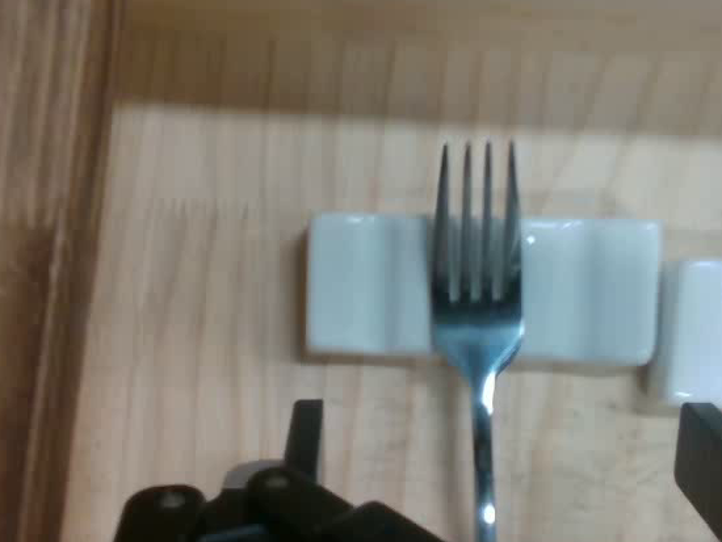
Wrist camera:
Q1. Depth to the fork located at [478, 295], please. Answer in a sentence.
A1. The camera is separated from the fork located at [478, 295] by 9.6 in.

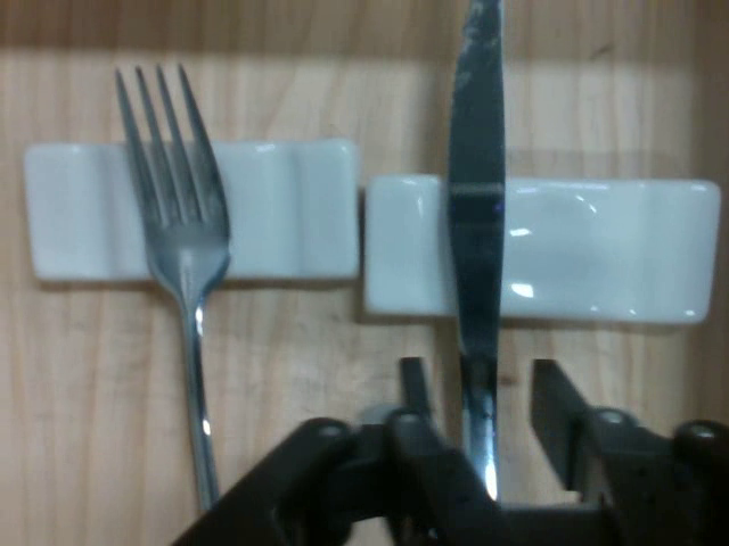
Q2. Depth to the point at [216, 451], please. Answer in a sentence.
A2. The camera is separated from the point at [216, 451] by 9.5 in.

